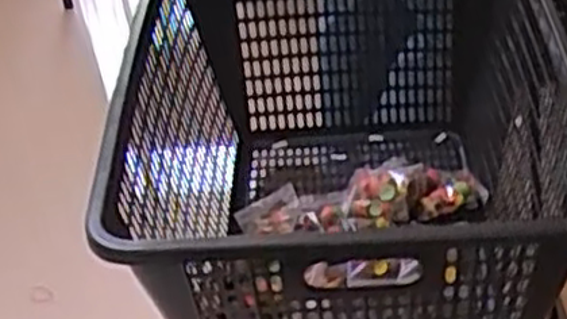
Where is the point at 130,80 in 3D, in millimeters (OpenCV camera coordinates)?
(-142, -74, 867)

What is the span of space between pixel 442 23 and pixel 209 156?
35.0 cm

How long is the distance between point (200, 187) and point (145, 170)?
0.634 feet

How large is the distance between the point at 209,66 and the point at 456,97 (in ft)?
1.12

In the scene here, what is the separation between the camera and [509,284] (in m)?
0.73

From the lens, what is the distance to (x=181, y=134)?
1.05 m

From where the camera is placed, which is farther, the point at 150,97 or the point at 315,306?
the point at 150,97

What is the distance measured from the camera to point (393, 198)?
1.11 m

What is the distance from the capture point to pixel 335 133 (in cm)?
126.7

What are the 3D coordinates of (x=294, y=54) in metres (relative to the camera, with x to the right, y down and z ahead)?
(0.016, -0.143, 1.229)

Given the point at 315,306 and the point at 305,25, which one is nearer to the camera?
the point at 315,306

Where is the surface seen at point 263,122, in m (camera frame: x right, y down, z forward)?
(-0.027, -0.053, 1.282)

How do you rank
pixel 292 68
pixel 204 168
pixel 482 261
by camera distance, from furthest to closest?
pixel 292 68, pixel 204 168, pixel 482 261

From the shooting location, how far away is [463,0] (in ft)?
3.74

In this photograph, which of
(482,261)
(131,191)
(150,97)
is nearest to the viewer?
(482,261)

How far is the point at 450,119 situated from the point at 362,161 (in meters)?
0.14

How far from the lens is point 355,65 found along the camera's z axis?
1.23m

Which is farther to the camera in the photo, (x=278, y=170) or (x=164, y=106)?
(x=278, y=170)

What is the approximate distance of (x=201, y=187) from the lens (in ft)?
3.57

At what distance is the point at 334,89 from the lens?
1.25 meters

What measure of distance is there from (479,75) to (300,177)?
280 millimetres

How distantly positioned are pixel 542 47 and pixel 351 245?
1.348 feet

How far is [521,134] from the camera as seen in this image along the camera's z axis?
39.48 inches
